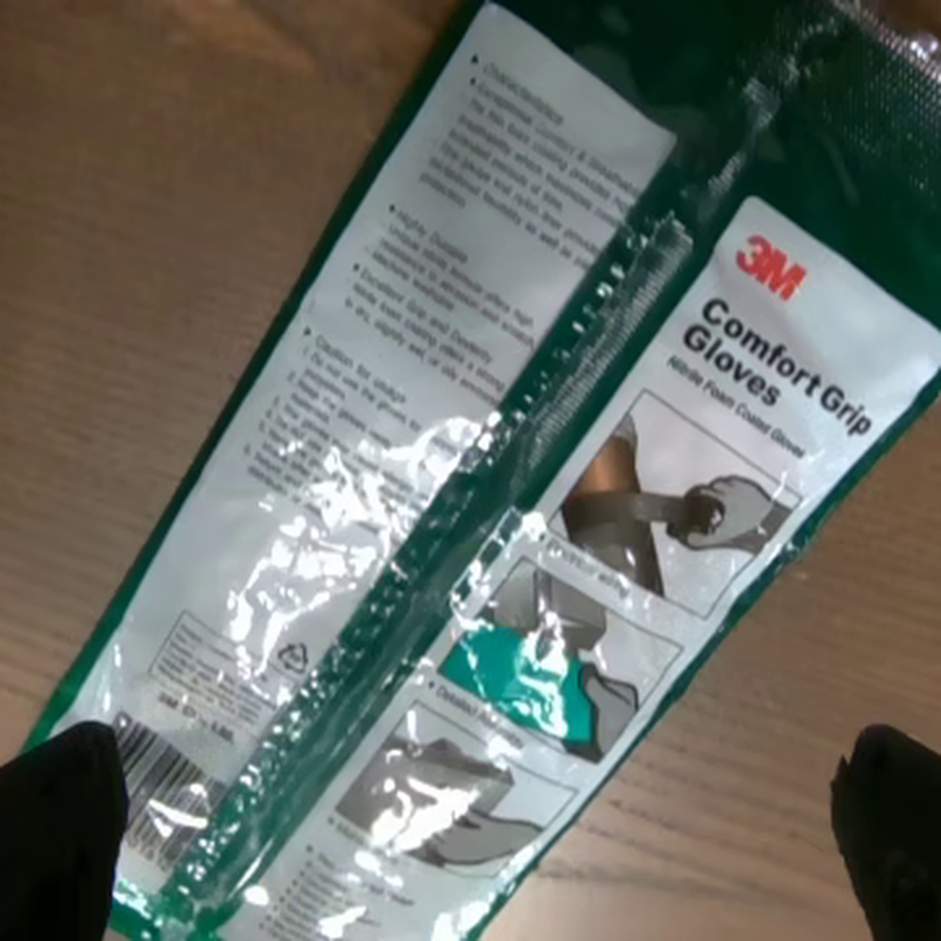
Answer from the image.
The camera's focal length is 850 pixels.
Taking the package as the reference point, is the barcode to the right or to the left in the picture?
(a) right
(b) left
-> b
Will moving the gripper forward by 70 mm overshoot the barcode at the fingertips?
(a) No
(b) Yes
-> a
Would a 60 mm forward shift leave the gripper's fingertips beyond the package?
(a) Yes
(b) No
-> b
